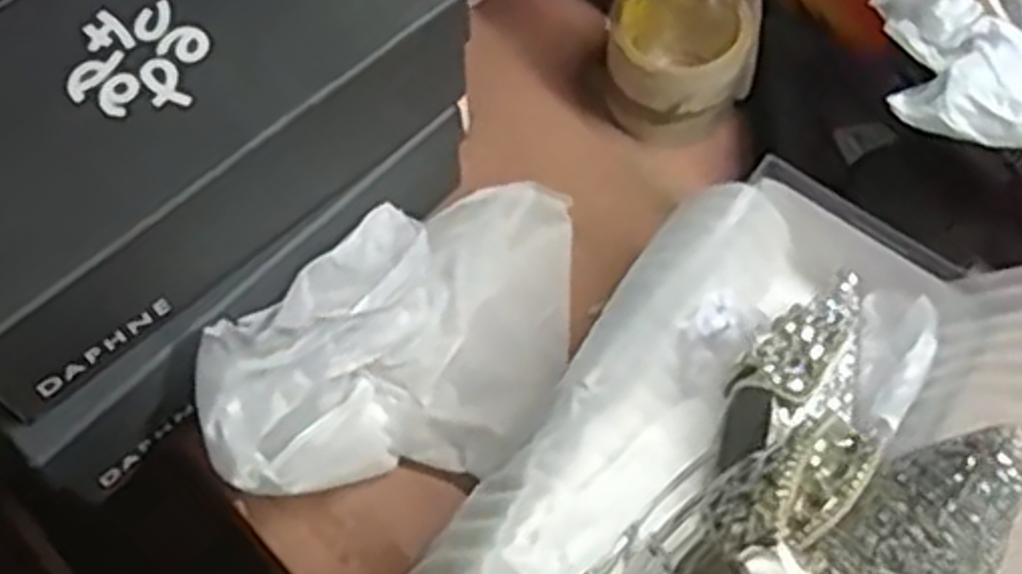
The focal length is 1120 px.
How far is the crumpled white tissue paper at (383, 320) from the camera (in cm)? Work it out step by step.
Edge pixels: (196, 355), (568, 353)
True size ≈ 21.2 cm
Size in the image = √((568 − 196)² + (355 − 353)²) = 372 px
Depth = focal length × true size ÷ size in the image = 1120 × 21.2 ÷ 372 = 63.8 cm
